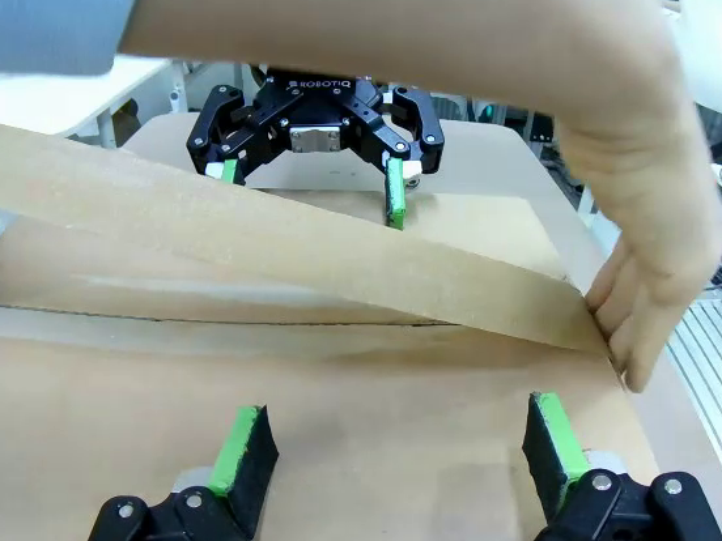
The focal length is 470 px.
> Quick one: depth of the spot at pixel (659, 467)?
About 24.8 cm.
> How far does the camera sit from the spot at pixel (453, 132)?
It's about 69.1 cm away.
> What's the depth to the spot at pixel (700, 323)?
Depth: 56.5 cm.
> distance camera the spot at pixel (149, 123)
The depth is 70.2 cm.
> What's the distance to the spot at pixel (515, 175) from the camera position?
It's about 58.1 cm away.
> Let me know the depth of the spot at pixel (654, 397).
It's about 29.6 cm away.
